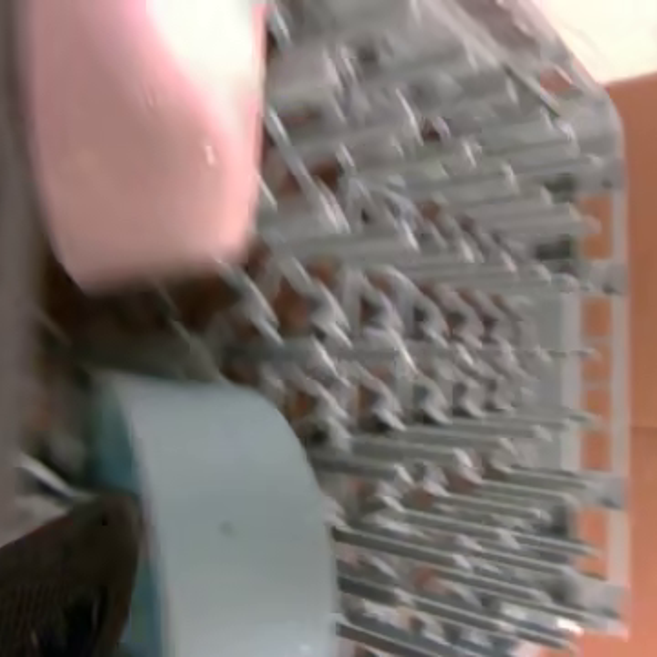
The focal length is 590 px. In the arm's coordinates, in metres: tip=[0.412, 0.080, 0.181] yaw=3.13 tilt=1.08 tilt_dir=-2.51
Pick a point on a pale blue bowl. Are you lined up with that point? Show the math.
Pale blue bowl: pixel (221, 530)
Going straight down, the gripper lands at: (163, 500)
Offset right in the image ≈ 0.014 m
Offset up in the image ≈ -0.008 m
Image right, in the arm's axes = (cos(yaw), sin(yaw)) = (cos(3.13), sin(3.13)) = (-1.000, 0.012)
Image up, in the arm's axes = (-sin(yaw), cos(yaw)) = (-0.012, -1.000)
Move = offset right × image right + offset up × image up = 0.014 × (-1.000, 0.012) + (-0.008) × (-0.012, -1.000) = (-0.014, 0.008) m
Target = tip + move = (0.412, 0.080) + (-0.014, 0.008) = (0.398, 0.088) m
Distance to move = √((-0.014)² + 0.008²) = 0.016 m
Lined up (within 0.02 m)? 0.016 < 0.02, so yes
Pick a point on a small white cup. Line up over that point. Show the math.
Small white cup: pixel (130, 126)
Going straight down, the gripper lands at: (163, 500)
Offset right in the image ≈ -0.010 m
Offset up in the image ≈ 0.087 m
Image right, in the arm's axes = (cos(yaw), sin(yaw)) = (cos(3.13), sin(3.13)) = (-1.000, 0.012)
Image up, in the arm's axes = (-sin(yaw), cos(yaw)) = (-0.012, -1.000)
Move = offset right × image right + offset up × image up = -0.010 × (-1.000, 0.012) + 0.087 × (-0.012, -1.000) = (0.009, -0.087) m
Target = tip + move = (0.412, 0.080) + (0.009, -0.087) = (0.421, -0.007) m
Distance to move = √(0.009² + (-0.087)²) = 0.087 m
Lined up already (within 0.02 m)? 0.087 ≥ 0.02, so no
